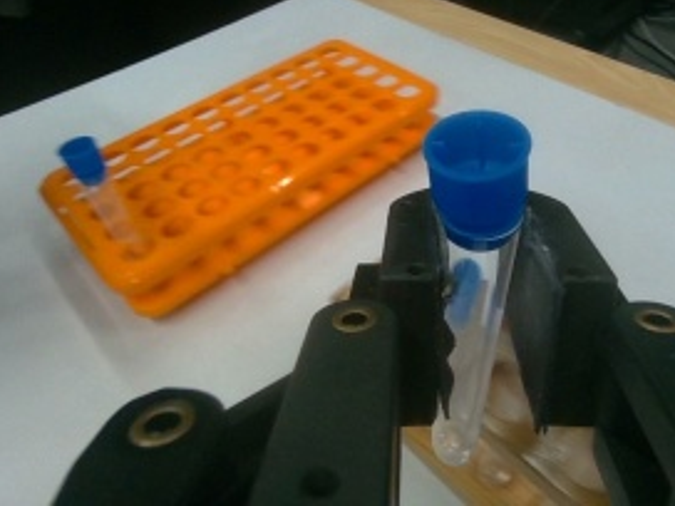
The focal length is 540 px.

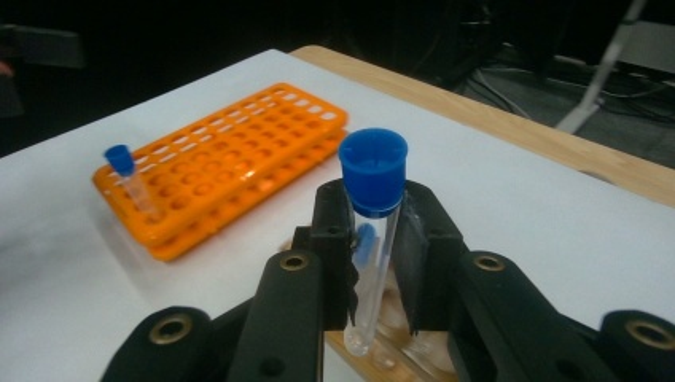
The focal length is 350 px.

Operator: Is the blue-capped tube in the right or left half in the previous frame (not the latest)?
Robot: left
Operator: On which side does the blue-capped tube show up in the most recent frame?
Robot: left
